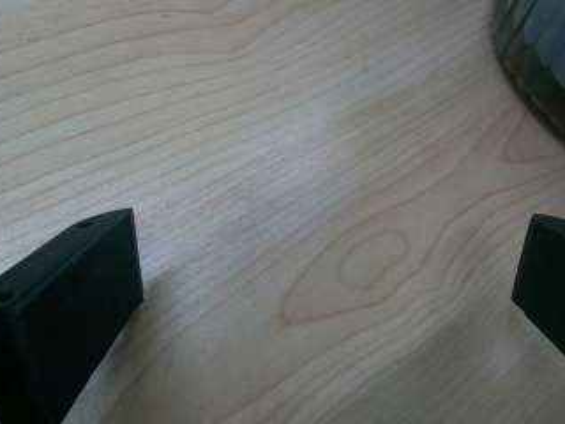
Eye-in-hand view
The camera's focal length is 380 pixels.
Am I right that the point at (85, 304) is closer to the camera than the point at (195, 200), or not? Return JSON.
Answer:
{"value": true}
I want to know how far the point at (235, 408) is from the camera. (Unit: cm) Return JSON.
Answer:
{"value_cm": 8.9}
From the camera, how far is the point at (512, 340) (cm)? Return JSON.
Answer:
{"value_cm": 10.1}
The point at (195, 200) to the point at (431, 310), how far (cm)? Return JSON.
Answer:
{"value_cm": 7.3}
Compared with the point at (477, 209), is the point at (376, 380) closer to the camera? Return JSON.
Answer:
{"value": true}
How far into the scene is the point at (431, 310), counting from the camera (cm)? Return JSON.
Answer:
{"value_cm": 10.3}
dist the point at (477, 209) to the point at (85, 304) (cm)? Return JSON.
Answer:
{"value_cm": 11.1}
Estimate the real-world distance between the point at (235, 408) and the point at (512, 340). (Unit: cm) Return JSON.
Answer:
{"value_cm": 7.5}
